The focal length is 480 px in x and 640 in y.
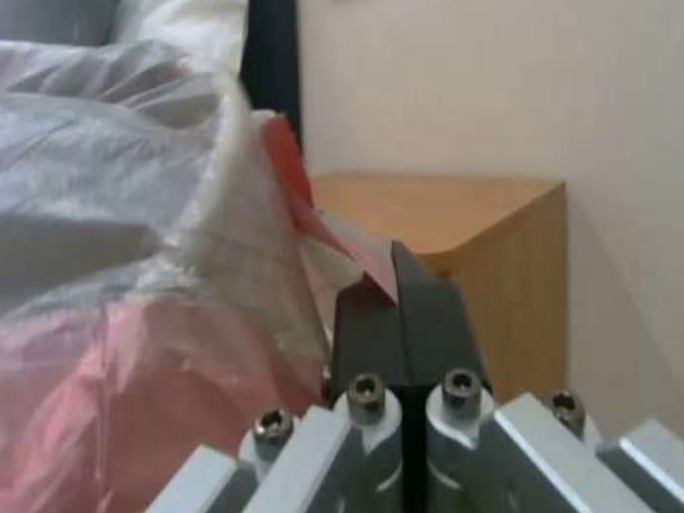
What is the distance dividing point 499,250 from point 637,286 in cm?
26.7

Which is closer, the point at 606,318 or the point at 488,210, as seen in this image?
the point at 488,210

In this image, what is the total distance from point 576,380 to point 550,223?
0.201 m

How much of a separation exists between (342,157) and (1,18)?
1.775 ft

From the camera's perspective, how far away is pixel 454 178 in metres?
0.721

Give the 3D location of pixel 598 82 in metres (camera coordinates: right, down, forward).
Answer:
(0.328, -0.167, 0.595)

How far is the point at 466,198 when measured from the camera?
0.580 metres

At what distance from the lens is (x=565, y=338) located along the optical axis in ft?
2.255

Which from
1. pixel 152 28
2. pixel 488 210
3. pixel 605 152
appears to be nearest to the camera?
pixel 488 210

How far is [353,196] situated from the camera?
64.1 centimetres

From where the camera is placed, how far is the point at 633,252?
607mm

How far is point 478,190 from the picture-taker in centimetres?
62.6

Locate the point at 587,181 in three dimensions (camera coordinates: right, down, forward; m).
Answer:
(0.327, -0.075, 0.626)

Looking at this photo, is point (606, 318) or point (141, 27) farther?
point (141, 27)

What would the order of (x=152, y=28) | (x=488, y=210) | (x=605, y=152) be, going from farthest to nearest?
(x=152, y=28) → (x=605, y=152) → (x=488, y=210)

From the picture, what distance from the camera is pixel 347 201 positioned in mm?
615

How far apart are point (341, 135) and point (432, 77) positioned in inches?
8.20

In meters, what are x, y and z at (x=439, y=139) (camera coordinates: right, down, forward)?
(0.156, -0.140, 0.759)

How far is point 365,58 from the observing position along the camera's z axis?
2.699 feet

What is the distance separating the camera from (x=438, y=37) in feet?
2.385

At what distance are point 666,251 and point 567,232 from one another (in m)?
0.120

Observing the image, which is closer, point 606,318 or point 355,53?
point 606,318

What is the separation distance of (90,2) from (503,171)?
0.656 metres
